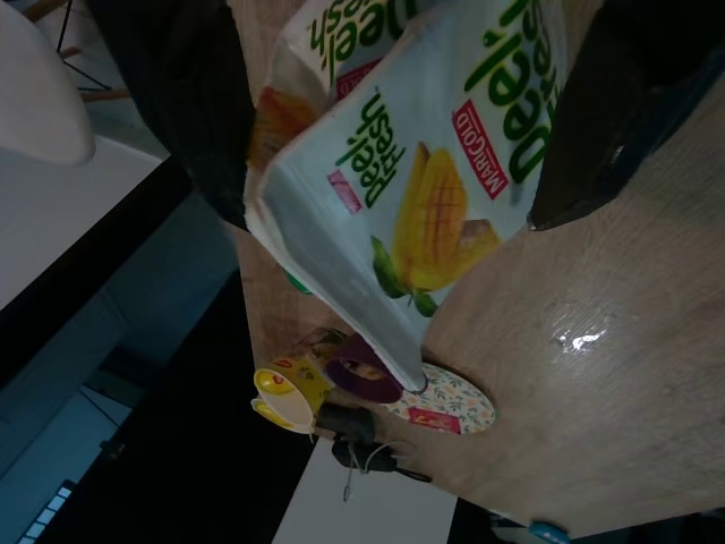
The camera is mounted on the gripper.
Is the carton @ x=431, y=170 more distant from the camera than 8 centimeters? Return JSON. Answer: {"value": true}
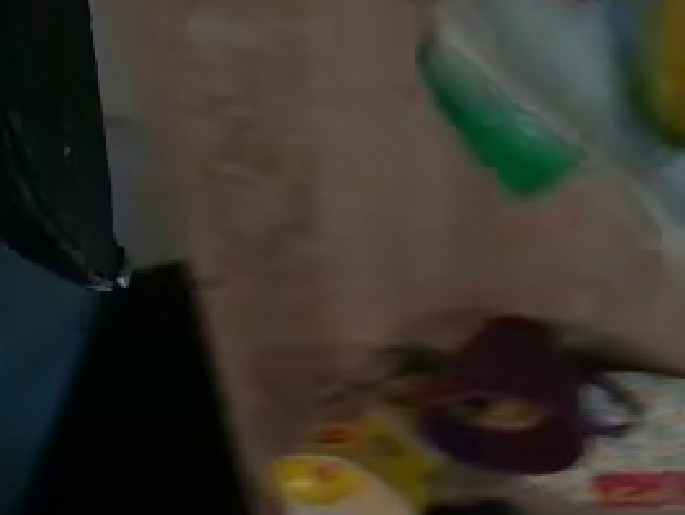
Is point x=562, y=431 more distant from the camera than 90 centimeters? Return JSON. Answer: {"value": false}
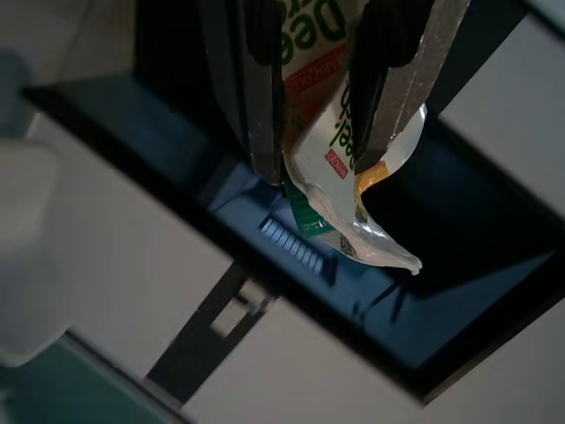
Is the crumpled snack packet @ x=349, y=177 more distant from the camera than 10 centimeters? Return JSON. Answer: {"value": false}
